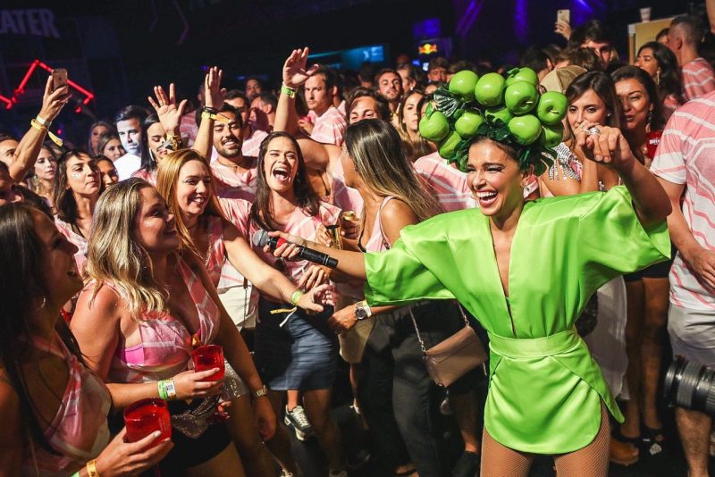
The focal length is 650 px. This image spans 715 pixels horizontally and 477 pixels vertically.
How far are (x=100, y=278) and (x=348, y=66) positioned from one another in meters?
14.6

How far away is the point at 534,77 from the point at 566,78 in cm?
208

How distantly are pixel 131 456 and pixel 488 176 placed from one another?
1.51 metres

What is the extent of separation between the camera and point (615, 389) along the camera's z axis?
3598 millimetres

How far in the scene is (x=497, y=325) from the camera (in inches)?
96.3

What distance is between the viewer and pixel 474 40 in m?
14.6

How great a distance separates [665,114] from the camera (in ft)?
16.3

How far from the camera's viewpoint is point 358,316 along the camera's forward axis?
3.16m

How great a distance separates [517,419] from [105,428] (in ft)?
4.72

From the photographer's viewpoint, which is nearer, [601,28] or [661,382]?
[661,382]

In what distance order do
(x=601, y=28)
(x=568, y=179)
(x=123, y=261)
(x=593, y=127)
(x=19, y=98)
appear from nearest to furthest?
(x=593, y=127)
(x=123, y=261)
(x=568, y=179)
(x=601, y=28)
(x=19, y=98)

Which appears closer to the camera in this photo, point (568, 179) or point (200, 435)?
point (200, 435)

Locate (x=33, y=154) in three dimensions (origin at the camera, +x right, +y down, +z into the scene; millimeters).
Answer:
(-2152, -555, 4332)

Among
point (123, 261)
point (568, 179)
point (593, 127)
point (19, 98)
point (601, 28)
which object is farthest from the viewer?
point (19, 98)

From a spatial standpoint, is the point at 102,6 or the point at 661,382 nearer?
the point at 661,382

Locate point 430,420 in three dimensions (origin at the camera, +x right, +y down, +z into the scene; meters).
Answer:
(0.37, 0.92, 3.29)

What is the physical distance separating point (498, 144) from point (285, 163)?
1793 mm

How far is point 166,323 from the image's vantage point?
98.7 inches

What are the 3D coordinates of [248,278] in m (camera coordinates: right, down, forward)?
(-0.59, 0.21, 3.51)

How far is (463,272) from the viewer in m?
2.48

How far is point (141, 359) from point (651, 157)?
313 cm

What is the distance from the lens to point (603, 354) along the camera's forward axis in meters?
3.60

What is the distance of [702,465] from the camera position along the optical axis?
311cm
